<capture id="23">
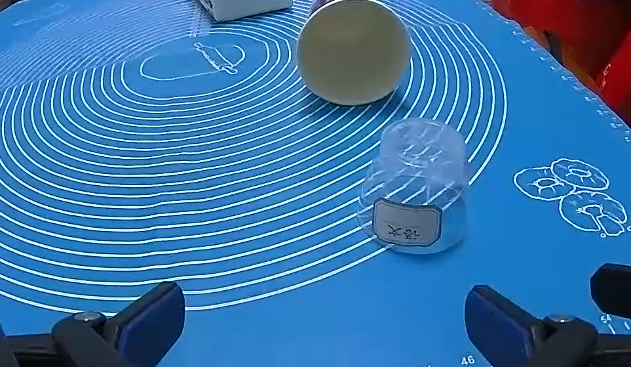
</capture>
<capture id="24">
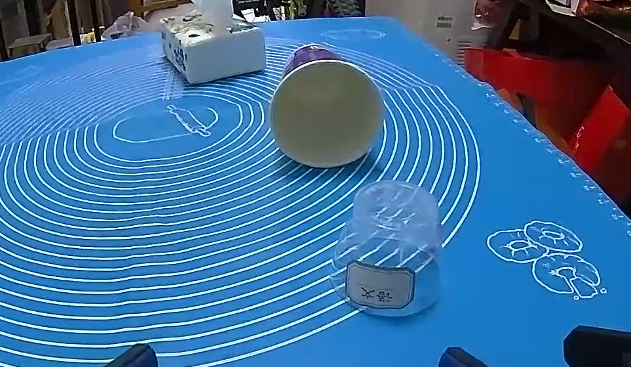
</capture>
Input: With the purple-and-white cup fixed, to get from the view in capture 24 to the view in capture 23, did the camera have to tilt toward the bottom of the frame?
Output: yes
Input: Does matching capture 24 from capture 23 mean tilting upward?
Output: yes
